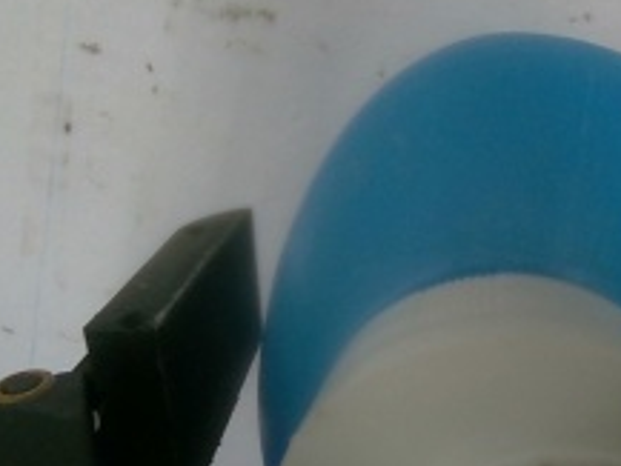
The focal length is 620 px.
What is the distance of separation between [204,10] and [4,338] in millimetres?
165

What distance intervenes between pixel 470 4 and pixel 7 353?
23.8 cm

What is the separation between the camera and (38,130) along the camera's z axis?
0.26m

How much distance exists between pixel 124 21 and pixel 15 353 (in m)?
0.15

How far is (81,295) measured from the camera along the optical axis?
26.9cm

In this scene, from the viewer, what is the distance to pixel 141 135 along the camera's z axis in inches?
9.63

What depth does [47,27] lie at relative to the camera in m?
0.24

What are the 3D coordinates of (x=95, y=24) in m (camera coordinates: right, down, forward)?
(-0.077, -0.076, 0.238)

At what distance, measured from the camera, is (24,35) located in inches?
9.69

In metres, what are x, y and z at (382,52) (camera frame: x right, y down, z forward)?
(0.025, -0.063, 0.214)

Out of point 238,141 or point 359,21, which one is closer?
point 359,21

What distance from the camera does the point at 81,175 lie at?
0.26 m

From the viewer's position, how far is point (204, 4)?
0.741 ft

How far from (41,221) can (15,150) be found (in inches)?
1.15

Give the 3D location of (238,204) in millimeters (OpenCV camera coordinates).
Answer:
(-26, -11, 241)

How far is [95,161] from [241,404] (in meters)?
0.11

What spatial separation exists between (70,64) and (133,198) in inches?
2.14

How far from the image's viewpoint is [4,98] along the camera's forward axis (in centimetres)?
25.5

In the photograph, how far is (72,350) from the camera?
0.28 m
